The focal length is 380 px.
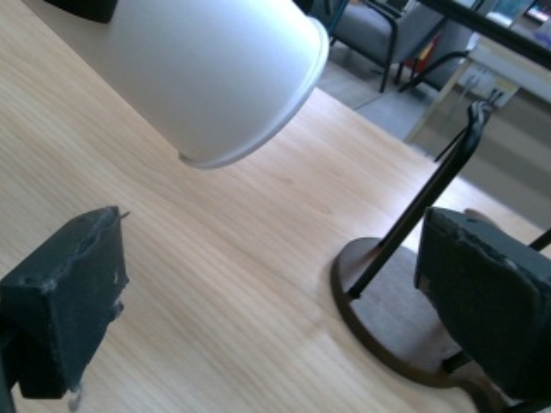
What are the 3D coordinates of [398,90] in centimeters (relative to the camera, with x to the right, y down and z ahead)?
(103.3, -98.7, 327.8)

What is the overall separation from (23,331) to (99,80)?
30.8cm

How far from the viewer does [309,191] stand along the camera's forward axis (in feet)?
1.056

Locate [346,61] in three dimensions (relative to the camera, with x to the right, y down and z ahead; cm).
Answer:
(61.6, -127.4, 334.0)

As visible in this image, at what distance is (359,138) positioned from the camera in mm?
456

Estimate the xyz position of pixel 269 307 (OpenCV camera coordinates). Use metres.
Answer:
(-0.004, 0.057, 0.214)

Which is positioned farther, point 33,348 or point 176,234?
point 176,234

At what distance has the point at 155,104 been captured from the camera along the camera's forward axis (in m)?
0.121

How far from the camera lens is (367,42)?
9.860ft

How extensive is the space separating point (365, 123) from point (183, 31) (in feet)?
1.416

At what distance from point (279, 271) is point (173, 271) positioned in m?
0.069

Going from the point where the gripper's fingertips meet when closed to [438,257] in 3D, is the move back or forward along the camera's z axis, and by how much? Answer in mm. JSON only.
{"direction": "back", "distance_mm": 28}

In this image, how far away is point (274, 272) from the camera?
0.236m

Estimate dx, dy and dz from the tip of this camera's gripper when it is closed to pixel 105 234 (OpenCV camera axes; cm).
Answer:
(-3.5, 0.0, -3.5)

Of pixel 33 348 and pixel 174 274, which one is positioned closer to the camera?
pixel 33 348

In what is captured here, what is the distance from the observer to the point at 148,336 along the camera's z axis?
17.0cm

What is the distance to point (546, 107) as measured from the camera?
129.0 centimetres

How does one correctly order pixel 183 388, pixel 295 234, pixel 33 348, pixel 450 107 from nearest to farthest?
1. pixel 33 348
2. pixel 183 388
3. pixel 295 234
4. pixel 450 107

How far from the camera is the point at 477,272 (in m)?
0.076

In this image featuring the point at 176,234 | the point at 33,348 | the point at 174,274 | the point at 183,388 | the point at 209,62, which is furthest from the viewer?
the point at 176,234

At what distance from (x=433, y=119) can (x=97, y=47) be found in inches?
59.80

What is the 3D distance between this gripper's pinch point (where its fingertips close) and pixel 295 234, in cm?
16.2

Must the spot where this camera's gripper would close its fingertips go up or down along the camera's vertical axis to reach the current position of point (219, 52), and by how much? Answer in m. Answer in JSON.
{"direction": "up", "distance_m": 0.053}

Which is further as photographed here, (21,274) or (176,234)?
(176,234)

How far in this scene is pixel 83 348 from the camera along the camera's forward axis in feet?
0.225

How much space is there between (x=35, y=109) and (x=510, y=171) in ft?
5.035
